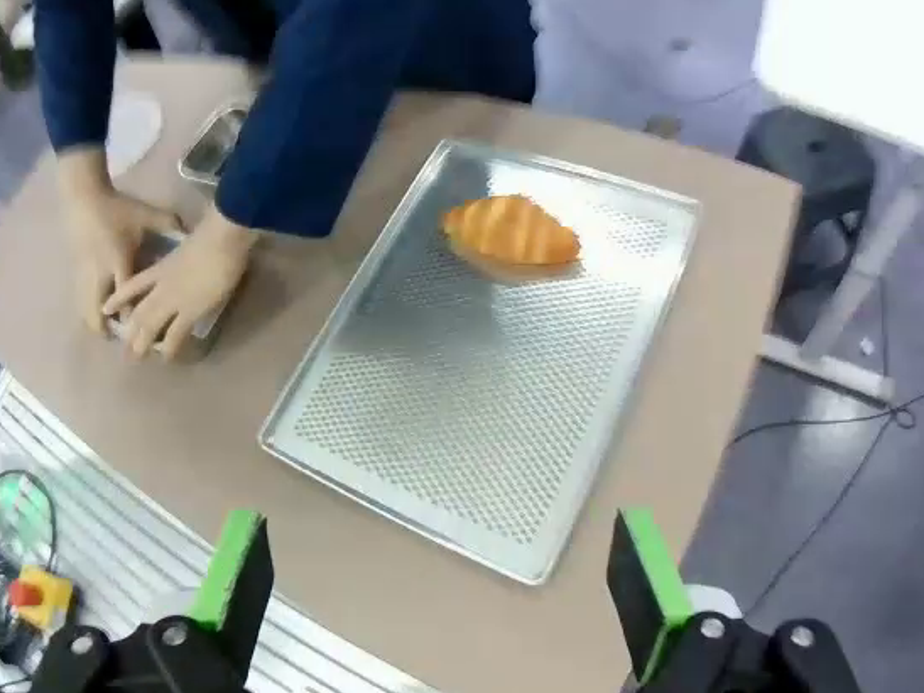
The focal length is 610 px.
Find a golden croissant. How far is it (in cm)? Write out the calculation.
Pixel: (512, 232)
Edges: (443, 230), (573, 230)
Apparent size = 573 - 443 = 130 px
True size ≈ 13.2 cm
Depth = focal length · true size / apparent size = 610 · 13.2 / 130 = 61.9 cm
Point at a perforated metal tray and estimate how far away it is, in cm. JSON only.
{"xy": [470, 401], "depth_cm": 56.0}
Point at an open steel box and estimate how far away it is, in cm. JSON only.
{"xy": [215, 141], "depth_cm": 76.5}
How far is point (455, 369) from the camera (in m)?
0.578
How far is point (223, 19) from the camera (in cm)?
76.9
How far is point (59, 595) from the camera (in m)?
0.675
